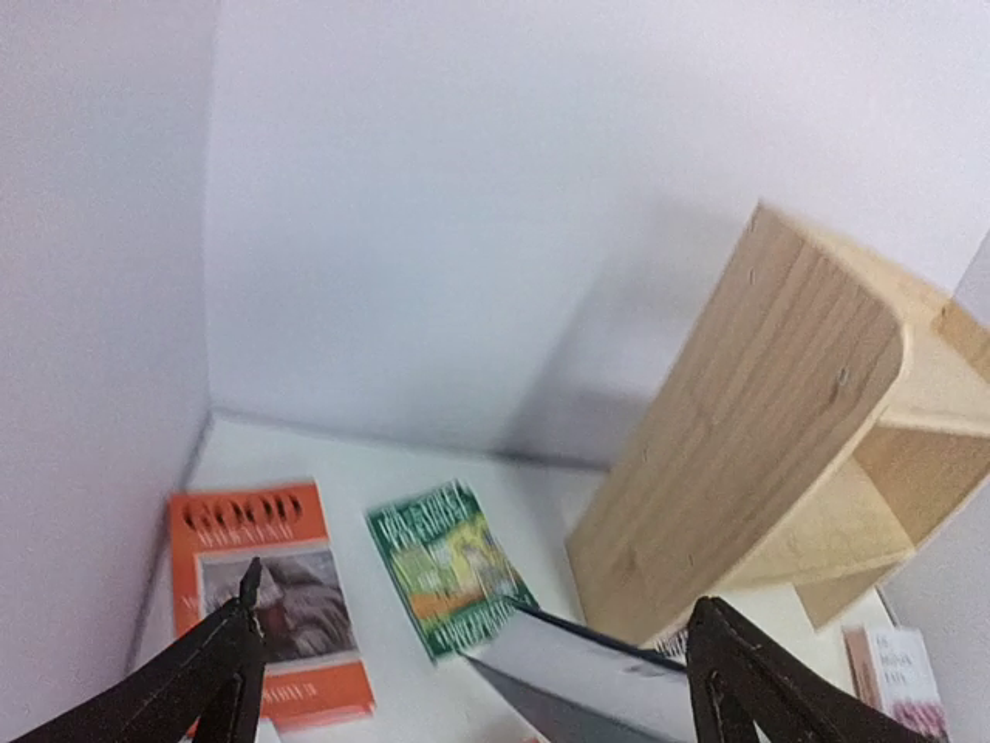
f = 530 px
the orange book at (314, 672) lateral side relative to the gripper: left
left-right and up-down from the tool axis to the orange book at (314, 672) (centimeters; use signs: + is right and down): [-15, 34]
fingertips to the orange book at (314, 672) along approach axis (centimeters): 19
